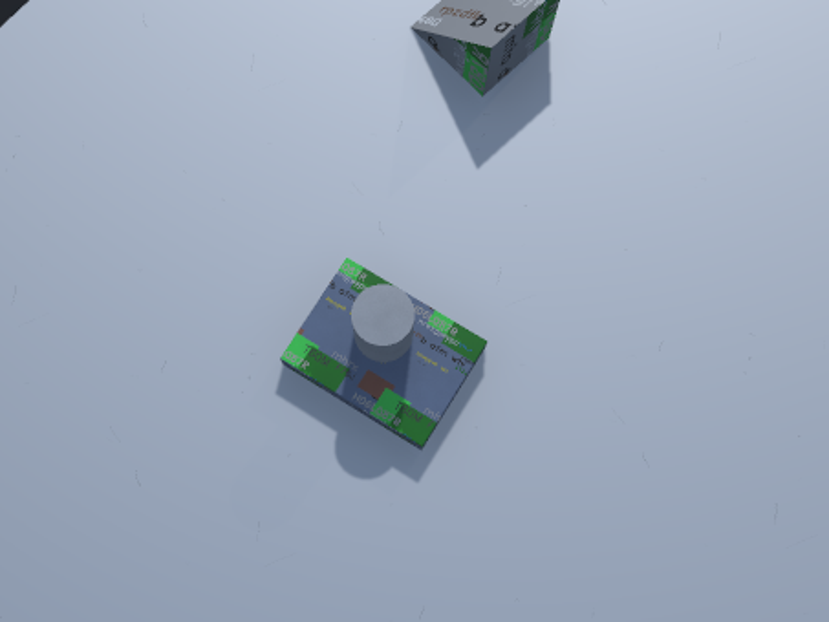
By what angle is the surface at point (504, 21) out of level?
41°
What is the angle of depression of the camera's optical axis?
75°
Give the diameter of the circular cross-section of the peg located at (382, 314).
3.8 cm
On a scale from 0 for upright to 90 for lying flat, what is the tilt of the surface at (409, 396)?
90°
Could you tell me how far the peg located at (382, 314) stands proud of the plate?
4.7 cm
